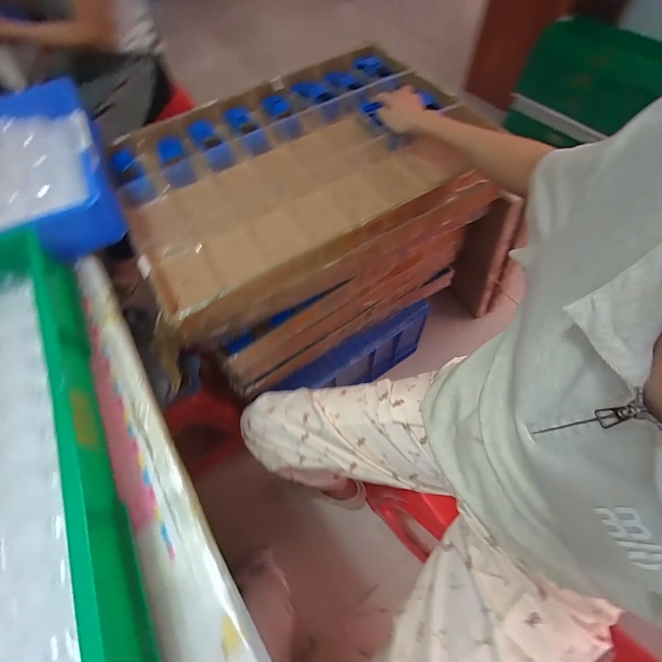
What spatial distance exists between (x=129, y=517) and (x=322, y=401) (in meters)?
0.347

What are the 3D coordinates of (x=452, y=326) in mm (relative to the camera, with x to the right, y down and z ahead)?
(468, -18, 1241)

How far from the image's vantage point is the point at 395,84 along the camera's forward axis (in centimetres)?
68.9

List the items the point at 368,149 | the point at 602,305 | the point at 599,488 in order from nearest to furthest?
the point at 602,305 → the point at 599,488 → the point at 368,149

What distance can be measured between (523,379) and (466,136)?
40.0cm

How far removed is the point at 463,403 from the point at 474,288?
818mm

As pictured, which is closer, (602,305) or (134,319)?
(602,305)

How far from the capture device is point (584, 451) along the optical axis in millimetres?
252

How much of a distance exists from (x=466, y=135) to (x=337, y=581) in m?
1.097

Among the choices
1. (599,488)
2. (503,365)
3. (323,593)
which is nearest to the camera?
(599,488)

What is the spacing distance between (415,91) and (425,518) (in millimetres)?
820

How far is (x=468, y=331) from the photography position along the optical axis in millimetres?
1217

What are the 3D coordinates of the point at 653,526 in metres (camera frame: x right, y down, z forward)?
(0.208, 0.126, 0.208)

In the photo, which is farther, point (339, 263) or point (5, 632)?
point (339, 263)

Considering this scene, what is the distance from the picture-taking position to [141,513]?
1.087 ft

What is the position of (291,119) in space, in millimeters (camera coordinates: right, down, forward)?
(-76, -403, 613)

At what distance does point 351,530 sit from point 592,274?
984mm

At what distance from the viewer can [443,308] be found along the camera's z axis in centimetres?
122.6

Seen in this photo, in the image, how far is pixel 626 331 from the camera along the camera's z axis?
0.190 m

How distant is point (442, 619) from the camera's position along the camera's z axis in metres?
0.449

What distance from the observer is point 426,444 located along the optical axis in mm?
529

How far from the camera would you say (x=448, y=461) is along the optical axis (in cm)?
46.3

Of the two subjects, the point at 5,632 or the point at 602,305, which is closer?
the point at 602,305
